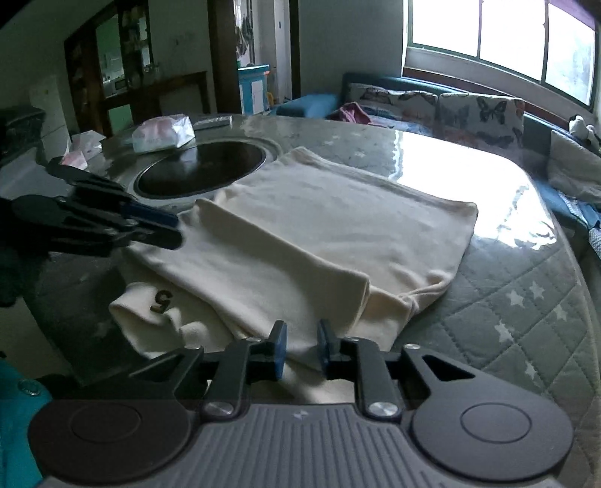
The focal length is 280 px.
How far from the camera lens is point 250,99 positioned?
286.2 centimetres

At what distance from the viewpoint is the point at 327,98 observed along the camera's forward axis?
60.20 inches

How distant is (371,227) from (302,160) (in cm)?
18.7

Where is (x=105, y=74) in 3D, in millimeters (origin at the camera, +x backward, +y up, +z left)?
(-2702, 2856, 2991)

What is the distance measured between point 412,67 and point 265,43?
2.492 metres

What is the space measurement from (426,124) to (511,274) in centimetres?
165.5

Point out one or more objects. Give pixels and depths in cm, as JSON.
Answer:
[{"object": "glossy grey table", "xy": [526, 300], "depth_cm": 20.1}, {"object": "cream shirt", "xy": [318, 232], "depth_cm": 27.4}]

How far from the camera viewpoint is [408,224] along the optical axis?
0.925ft

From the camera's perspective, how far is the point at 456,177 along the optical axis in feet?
1.286

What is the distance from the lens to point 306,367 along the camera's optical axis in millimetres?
147

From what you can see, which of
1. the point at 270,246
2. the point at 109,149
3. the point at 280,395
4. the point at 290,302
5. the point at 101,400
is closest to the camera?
the point at 101,400

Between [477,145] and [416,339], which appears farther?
[477,145]

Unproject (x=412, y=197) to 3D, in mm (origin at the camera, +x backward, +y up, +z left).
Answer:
(-327, 82, -140)

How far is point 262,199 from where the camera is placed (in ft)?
1.062

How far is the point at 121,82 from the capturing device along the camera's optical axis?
2891mm

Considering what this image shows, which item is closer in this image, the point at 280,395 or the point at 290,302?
the point at 280,395

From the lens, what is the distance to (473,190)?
1.178ft

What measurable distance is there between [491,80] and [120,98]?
3.333m
